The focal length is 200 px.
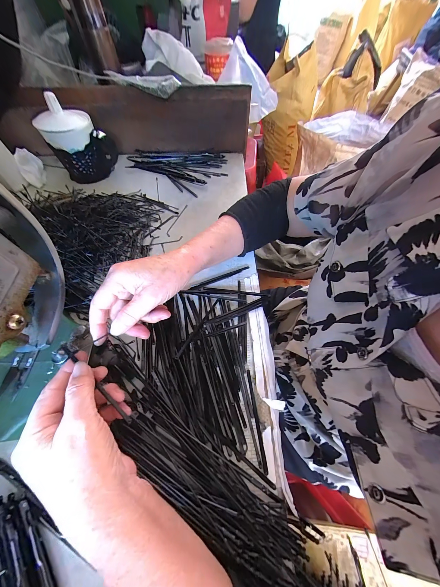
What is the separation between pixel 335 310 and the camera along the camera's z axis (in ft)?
0.769

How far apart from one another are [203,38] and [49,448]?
1.006m

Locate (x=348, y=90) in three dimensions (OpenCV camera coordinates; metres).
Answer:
(0.831, -1.307, 1.310)

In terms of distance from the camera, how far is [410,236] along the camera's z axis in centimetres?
17.1

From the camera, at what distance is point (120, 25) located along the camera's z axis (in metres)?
0.524

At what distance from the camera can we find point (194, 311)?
29.1cm

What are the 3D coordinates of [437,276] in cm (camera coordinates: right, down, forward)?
(15.2, -1.2, 14.1)

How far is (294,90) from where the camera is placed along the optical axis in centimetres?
126.7

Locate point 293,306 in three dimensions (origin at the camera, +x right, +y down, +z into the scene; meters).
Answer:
(0.137, 0.025, 0.381)

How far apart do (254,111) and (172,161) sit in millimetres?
241

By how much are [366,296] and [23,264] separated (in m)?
0.288

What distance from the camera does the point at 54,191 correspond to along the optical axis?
1.377 ft

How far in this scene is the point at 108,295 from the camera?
20.5 cm

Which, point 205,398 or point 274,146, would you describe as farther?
point 274,146

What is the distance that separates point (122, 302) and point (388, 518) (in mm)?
298

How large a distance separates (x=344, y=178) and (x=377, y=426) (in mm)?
248

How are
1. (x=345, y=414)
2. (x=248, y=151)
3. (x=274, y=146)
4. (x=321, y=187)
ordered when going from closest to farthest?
1. (x=345, y=414)
2. (x=321, y=187)
3. (x=248, y=151)
4. (x=274, y=146)

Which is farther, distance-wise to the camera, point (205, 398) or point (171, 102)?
point (171, 102)

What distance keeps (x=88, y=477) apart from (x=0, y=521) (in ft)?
0.462

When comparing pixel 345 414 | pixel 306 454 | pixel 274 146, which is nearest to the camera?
pixel 345 414

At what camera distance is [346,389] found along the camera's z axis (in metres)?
0.206

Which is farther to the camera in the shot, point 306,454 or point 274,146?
point 274,146

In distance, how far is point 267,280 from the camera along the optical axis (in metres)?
0.737
